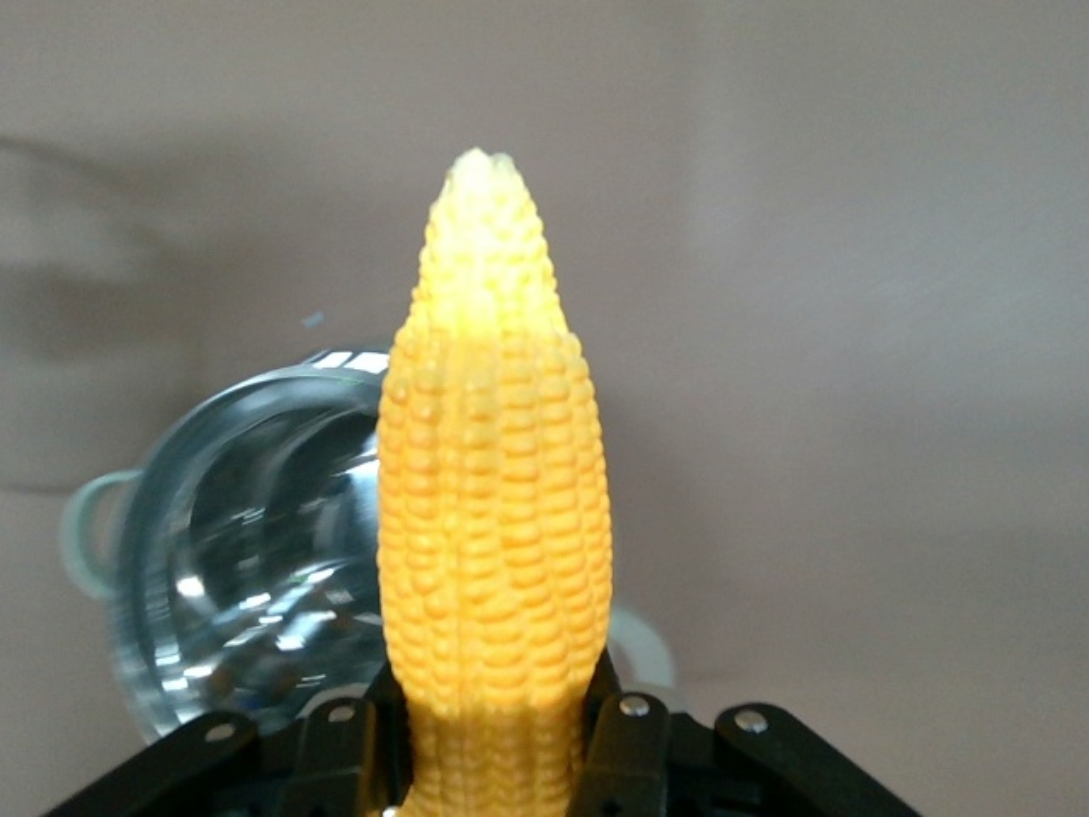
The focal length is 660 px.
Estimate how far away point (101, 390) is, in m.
0.45
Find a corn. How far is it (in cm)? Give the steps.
Position in the image: (494, 497)
Endpoints: (380, 483), (604, 483)
Size in the image = 604 − 380 = 224 px
Physical size ≈ 4.2 cm
Distance = focal length × physical size / size in the image = 660 × 4.2 / 224 = 12.4 cm
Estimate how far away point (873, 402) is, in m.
0.39
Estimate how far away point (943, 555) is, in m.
0.39
